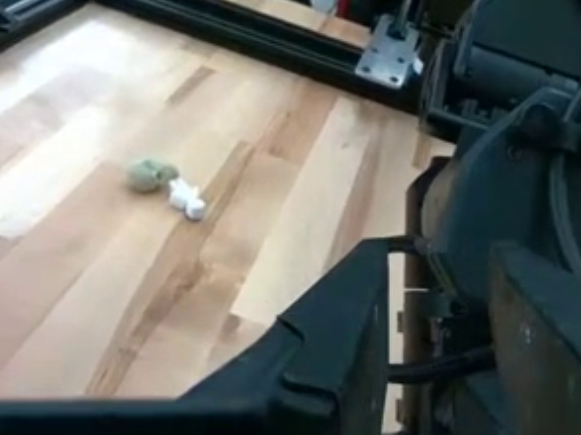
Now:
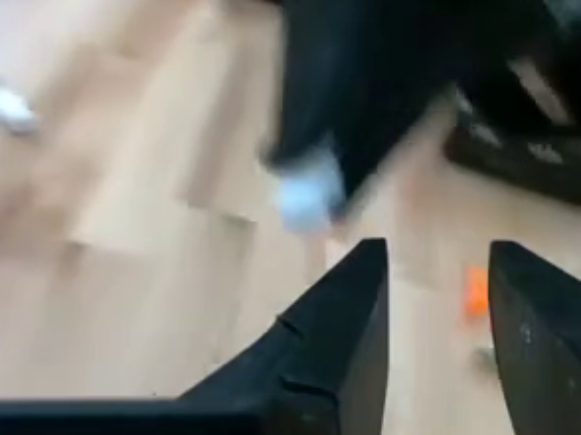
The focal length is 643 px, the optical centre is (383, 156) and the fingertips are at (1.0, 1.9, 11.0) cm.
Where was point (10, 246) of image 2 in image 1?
[185, 314]
